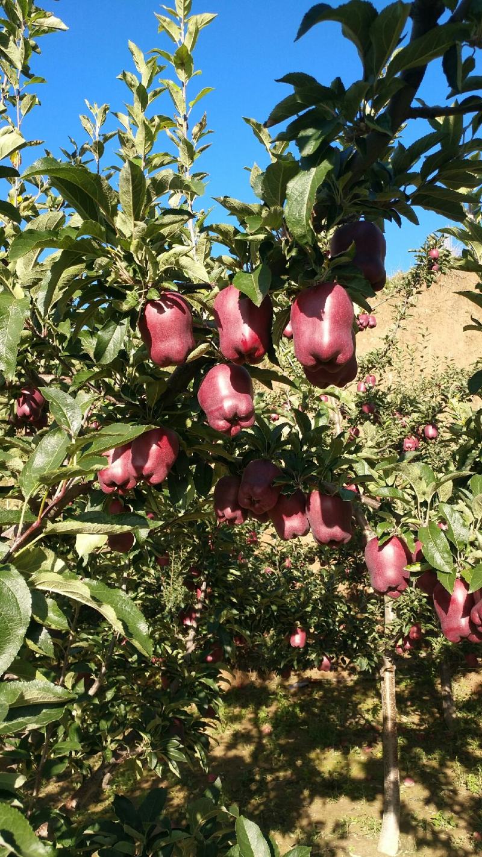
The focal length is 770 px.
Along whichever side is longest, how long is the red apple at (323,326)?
Around 0.077 metres
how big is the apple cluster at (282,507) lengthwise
Around 0.175 metres
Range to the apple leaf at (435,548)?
Around 0.870 metres
